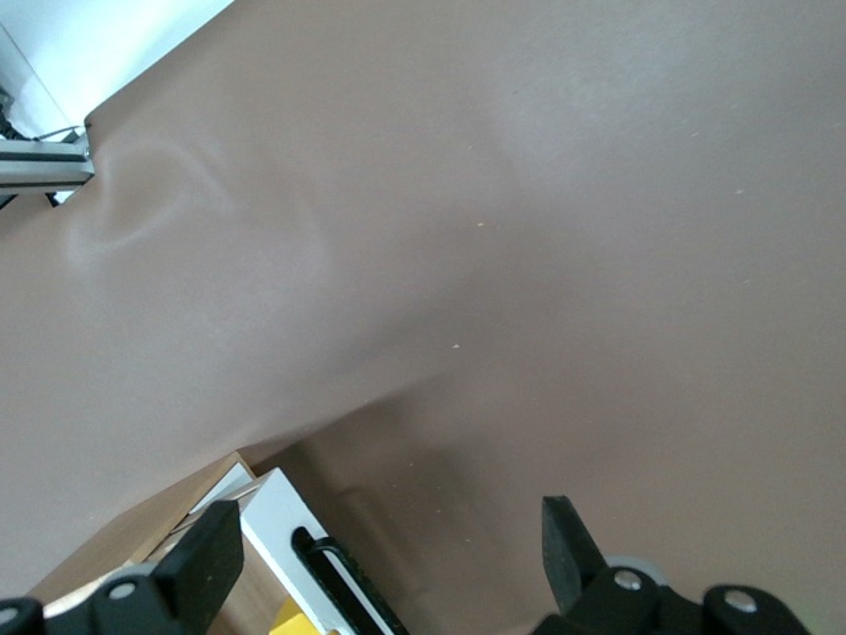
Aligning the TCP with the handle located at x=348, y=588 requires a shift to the left.
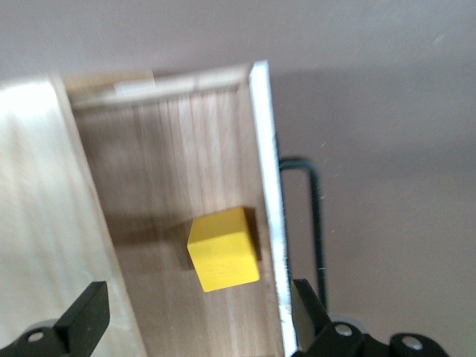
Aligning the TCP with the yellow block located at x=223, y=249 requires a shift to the right.
